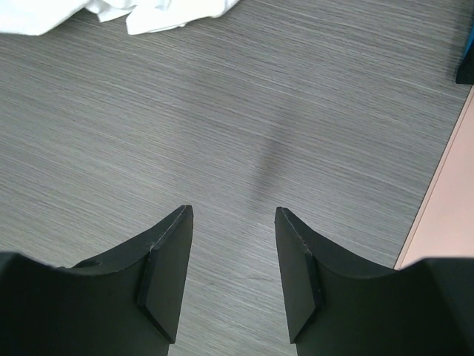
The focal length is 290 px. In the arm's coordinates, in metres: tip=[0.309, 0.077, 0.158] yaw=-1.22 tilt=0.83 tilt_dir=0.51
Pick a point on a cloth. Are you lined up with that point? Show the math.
Cloth: at (32, 18)
Spot straight below the gripper: (259, 187)
Gap right in the picture ≈ -0.238 m
Gap up in the picture ≈ 0.174 m
Picture right, in the arm's axes = (cos(yaw), sin(yaw)) = (cos(-1.22), sin(-1.22)) = (0.344, -0.939)
Picture up, in the arm's axes = (-sin(yaw), cos(yaw)) = (0.939, 0.344)
Move = gap right × picture right + gap up × picture up = -0.238 × (0.344, -0.939) + 0.174 × (0.939, 0.344) = (0.082, 0.283) m
New position = tip + move = (0.309, 0.077) + (0.082, 0.283) = (0.391, 0.360) m
Length of the move = √(0.082² + 0.283²) = 0.295 m
Lined up (within 0.02 m)? 0.295 ≥ 0.02, so no
